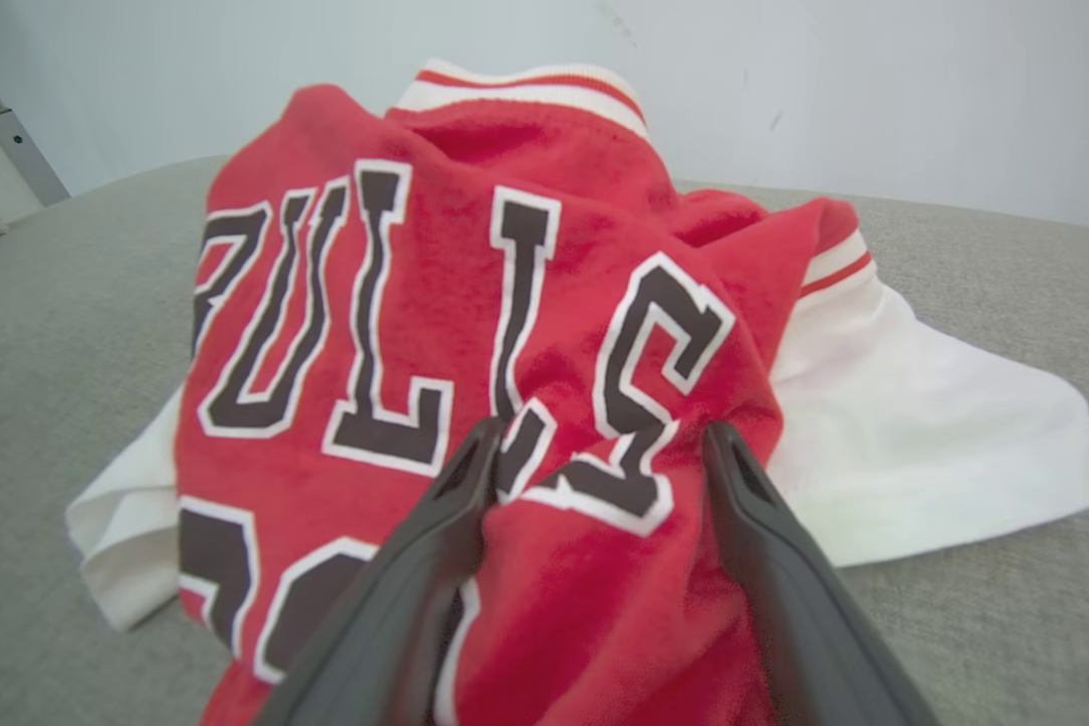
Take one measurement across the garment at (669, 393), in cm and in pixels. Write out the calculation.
Actual size ≈ 20.9 cm
Opposite edges: (178, 393), (1077, 393)
Apparent size = 1077 - 178 = 899 px
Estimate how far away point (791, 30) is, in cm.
41.4
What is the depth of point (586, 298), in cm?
9.6
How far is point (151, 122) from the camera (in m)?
0.775
